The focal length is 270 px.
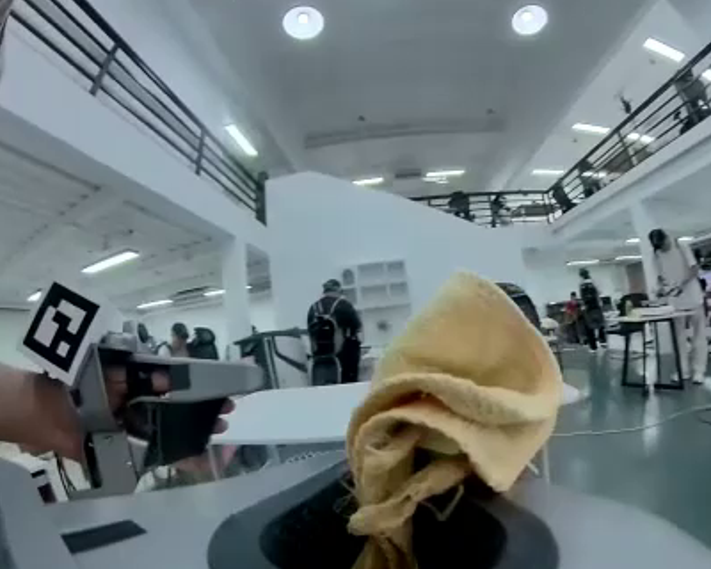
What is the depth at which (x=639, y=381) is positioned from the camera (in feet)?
6.082

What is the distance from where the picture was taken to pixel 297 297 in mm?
4122

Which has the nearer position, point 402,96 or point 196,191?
point 196,191

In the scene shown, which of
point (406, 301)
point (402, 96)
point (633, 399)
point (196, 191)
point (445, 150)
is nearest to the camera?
point (633, 399)

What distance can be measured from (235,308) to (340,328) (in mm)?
1710

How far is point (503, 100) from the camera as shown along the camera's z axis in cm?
517.8

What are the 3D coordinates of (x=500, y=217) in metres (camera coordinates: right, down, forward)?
(3.456, -1.700, 5.918)

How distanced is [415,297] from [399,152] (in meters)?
5.371

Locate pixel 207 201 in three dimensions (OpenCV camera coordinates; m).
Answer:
(-1.706, -0.964, 2.939)

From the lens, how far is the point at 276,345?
281.6 cm

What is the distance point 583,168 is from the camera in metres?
4.136

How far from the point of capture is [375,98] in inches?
220.58

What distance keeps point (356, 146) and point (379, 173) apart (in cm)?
149.1

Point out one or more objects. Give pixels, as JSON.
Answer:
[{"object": "cloth", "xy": [452, 386]}]

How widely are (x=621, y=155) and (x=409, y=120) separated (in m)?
4.798

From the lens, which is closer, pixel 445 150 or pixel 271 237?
pixel 271 237

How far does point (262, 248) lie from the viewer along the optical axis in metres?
4.215

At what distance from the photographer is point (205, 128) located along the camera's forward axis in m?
3.180
